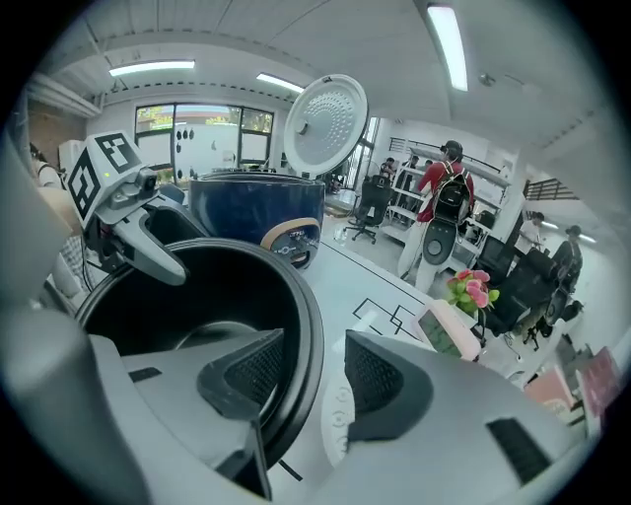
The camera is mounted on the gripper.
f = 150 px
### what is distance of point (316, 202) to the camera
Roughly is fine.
around 0.25m

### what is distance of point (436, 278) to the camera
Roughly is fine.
around 1.89m

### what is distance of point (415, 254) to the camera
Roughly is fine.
around 1.58m

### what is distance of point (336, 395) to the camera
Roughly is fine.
around 0.16m

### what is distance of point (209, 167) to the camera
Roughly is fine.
around 2.77m

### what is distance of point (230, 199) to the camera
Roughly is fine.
around 0.18m

